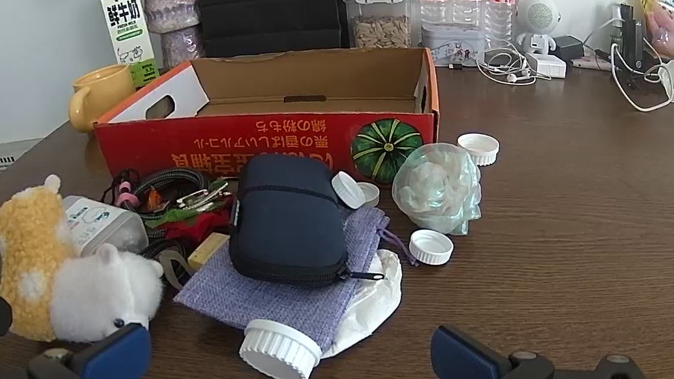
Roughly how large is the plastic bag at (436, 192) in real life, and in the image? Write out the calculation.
True span ~ 6.0 cm
Edges: (436, 143), (436, 230)
Span in the image = 230 - 143 = 87 px
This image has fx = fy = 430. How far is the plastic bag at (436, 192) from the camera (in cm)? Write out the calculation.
Depth = focal length * true span / span in the image = 430 * 6.0 / 87 = 29.7 cm
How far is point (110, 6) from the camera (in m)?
0.671
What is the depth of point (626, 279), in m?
0.237
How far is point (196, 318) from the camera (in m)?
0.271
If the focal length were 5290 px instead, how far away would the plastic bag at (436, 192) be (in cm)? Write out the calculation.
Depth = focal length * true span / span in the image = 5290 * 6.0 / 87 = 364.8 cm
